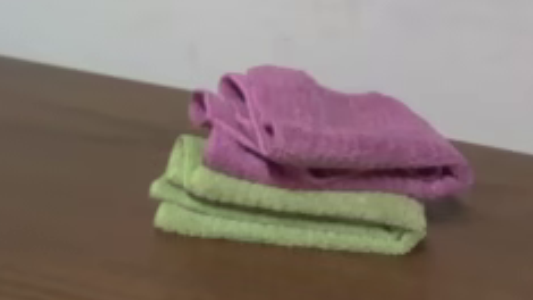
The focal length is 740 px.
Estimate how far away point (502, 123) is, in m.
0.642
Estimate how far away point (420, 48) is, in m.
0.626
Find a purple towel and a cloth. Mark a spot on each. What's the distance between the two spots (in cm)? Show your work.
Purple towel: at (305, 137), depth: about 42.2 cm
Cloth: at (227, 207), depth: about 43.7 cm
Offset across the image: about 6.2 cm
Depth offset = 43.7 - 42.2 = 1.5 cm
Distance = sqrt(offset across the image^2 + depth offset^2) = sqrt(6.2^2 + 1.5^2) = 6.4 cm
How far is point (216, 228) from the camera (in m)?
0.441
